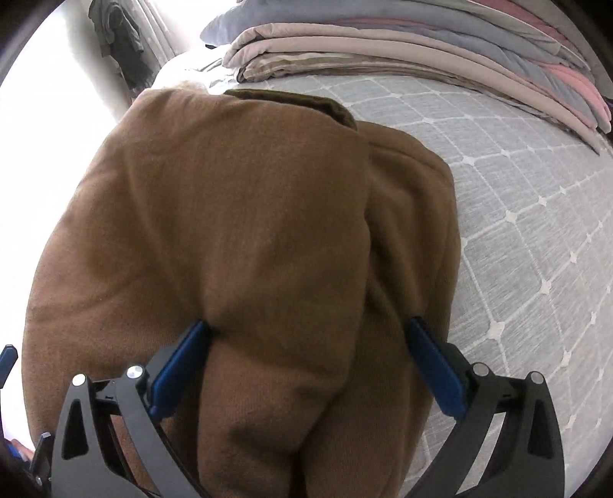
For this image, determine the depth of the spot at [166, 288].
a. 5 centimetres
b. 10 centimetres
=> b
Measure the straight-line distance from the spot at [158, 371] to the spot at [166, 288].
a. 17 centimetres
b. 5 centimetres
c. 9 centimetres
d. 33 centimetres
=> b
i need the depth for the spot at [158, 371]
a. 25 centimetres
b. 3 centimetres
c. 7 centimetres
d. 13 centimetres
=> c
Is it more than 20 centimetres from the camera to the spot at [253, 285]?
a. Yes
b. No
=> b
For this image, determine the depth of the spot at [399, 327].
a. 3 centimetres
b. 6 centimetres
c. 10 centimetres
d. 18 centimetres
=> c
Give the depth of the spot at [132, 353] relative to the camera.
a. 9 centimetres
b. 4 centimetres
=> a
The spot at [496, 238] is less than 6 centimetres from camera, true?
a. Yes
b. No
=> b
Estimate the distance between the camera and the spot at [192, 340].
a. 42 centimetres
b. 92 centimetres
c. 19 centimetres
d. 9 centimetres
=> d
